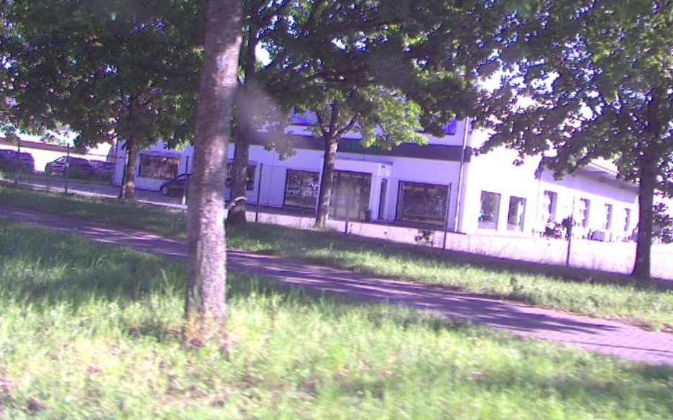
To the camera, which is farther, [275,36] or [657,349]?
[275,36]

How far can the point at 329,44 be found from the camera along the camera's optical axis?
15364 mm

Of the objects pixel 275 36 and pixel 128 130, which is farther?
pixel 128 130

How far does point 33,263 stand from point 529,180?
35.5m

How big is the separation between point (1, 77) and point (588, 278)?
23534mm

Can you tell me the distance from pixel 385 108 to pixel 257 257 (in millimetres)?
9660

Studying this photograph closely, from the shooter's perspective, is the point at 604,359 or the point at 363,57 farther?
the point at 363,57

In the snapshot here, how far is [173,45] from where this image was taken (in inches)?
753

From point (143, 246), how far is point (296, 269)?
293 cm

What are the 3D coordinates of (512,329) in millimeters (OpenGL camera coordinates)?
(2019, -1315, -7861)

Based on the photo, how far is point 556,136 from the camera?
51.8 feet

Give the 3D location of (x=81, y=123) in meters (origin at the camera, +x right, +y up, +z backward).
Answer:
(-8.21, 2.72, -24.33)

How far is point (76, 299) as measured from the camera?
7.05 meters

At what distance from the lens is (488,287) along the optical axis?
35.8ft

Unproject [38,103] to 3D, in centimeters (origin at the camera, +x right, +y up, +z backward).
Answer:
(-942, 329, -2409)

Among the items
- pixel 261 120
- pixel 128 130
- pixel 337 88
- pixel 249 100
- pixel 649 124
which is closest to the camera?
pixel 649 124

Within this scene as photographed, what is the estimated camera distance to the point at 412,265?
13.1 meters

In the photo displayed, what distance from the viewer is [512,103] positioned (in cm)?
1556

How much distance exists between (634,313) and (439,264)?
5733mm

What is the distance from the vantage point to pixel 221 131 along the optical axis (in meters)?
5.71

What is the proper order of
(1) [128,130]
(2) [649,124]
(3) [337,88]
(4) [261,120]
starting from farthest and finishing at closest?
(1) [128,130] → (4) [261,120] → (3) [337,88] → (2) [649,124]

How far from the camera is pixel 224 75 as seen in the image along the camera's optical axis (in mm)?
5666

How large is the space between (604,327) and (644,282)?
644cm
